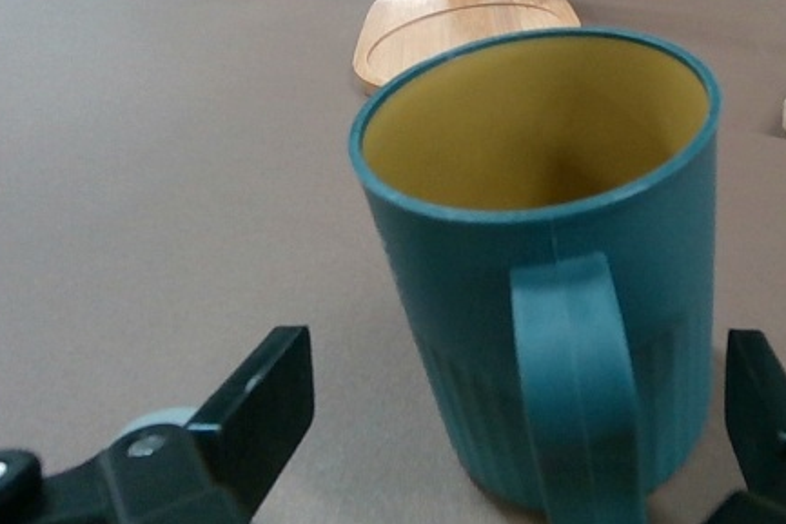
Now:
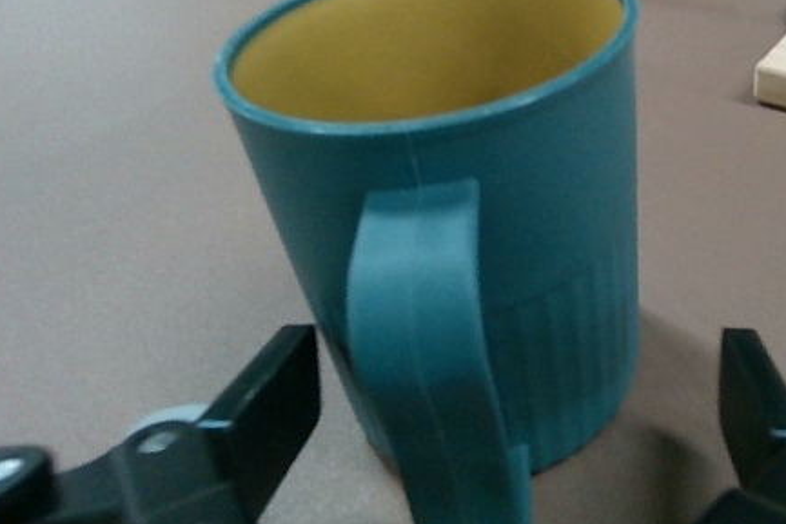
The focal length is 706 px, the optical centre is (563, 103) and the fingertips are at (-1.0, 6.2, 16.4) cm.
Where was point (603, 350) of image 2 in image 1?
[690, 389]
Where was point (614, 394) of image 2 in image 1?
[696, 426]
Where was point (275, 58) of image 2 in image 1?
[386, 137]
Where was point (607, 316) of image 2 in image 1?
[694, 359]
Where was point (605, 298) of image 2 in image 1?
[694, 343]
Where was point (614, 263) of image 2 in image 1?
[701, 312]
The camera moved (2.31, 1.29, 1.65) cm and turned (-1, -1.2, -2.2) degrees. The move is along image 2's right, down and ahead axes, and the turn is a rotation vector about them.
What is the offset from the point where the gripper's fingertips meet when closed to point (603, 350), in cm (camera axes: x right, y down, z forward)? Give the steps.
Same point in image 1: (690, 389)
Lens distortion: small
Without the rotation = (690, 389) rotated by (1, 1.2, 2.2) degrees = (694, 381)
Shift in x = 694 - 603 = 91 px
Pixels from centre = 694 - 563 = 131 px
Depth = (focal length * move right - pixels from centre * move ahead) / shift = (706 * 2.31 - 131 * 1.65) / 91 = (1630.86 - 216.15) / 91 = 1414.71 / 91 = 15.5 cm
Right of the camera = (x - centre x) * depth / focal length = (603 - 563) * 15.5 / 706 = 0.9 cm
Down from the camera = (y - centre y) * depth / focal length = (350 - 103) * 15.5 / 706 = 5.4 cm
From the fingertips = (right, down, depth) - fingertips = (0.9, 5.4, 15.5) - (-1.0, 6.2, 16.4) = (1.9, -0.8, -0.9) cm
Is that point where the fingertips would close? yes
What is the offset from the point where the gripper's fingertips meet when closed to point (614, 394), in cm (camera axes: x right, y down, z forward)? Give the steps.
Same point in image 1: (696, 426)
Lens distortion: small
Without the rotation = (696, 426) rotated by (1, 1.2, 2.2) degrees = (698, 418)
Shift in x = 698 - 614 = 84 px
Pixels from centre = 698 - 563 = 135 px
Depth = (focal length * move right - pixels from centre * move ahead) / shift = (706 * 2.31 - 135 * 1.65) / 84 = (1630.86 - 222.75) / 84 = 1408.11 / 84 = 16.8 cm
Right of the camera = (x - centre x) * depth / focal length = (614 - 563) * 16.8 / 706 = 1.2 cm
Down from the camera = (y - centre y) * depth / focal length = (394 - 103) * 16.8 / 706 = 6.9 cm
From the fingertips = (right, down, depth) - fingertips = (1.2, 6.9, 16.8) - (-1.0, 6.2, 16.4) = (2.2, 0.7, 0.4) cm
Is that point where the fingertips would close? maybe
